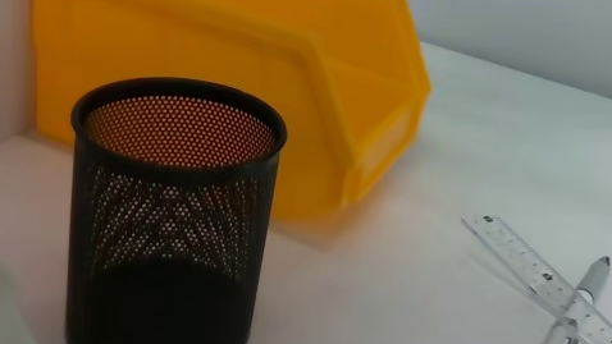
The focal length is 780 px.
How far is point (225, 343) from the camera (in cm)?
33.2
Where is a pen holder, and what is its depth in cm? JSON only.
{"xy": [177, 155], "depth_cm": 35.9}
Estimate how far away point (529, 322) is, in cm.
41.2
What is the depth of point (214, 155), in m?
0.360
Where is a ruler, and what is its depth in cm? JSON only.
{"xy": [556, 296], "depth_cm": 43.8}
